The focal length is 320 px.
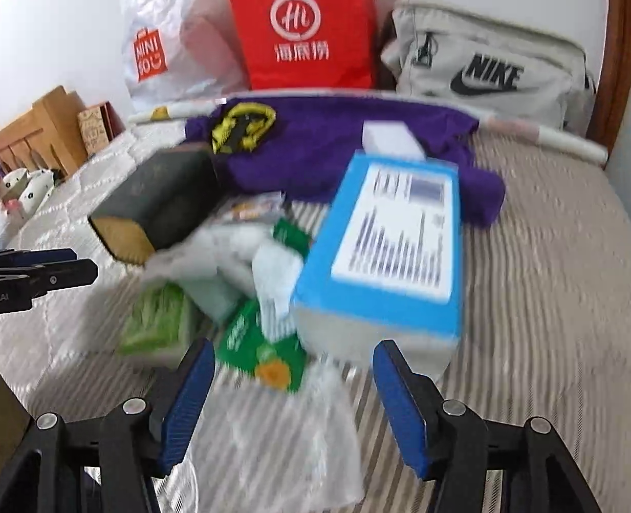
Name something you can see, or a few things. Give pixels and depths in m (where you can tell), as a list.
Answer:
- blue box (390, 243): 0.176 m
- clear plastic bag (278, 438)
- green packet (262, 341): 0.186 m

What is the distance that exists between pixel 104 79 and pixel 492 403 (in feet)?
3.549

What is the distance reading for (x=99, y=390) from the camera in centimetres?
18.3

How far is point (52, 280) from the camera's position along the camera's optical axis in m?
0.154

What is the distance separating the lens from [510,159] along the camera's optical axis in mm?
347

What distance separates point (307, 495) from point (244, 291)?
13.9cm

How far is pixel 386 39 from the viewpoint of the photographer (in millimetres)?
444

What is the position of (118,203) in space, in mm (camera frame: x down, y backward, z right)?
(-48, -233, -171)

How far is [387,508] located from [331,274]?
0.138 meters

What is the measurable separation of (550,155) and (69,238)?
683 millimetres

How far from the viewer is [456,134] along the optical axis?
31.2 cm

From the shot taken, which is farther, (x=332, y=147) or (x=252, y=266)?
(x=332, y=147)

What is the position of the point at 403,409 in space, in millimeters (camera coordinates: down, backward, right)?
(43, -81, 26)

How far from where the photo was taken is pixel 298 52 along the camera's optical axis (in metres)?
0.451

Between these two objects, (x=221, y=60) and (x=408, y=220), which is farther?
(x=221, y=60)

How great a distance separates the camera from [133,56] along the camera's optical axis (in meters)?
0.452

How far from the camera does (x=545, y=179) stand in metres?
0.317

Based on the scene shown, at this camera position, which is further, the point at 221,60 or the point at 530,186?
the point at 221,60
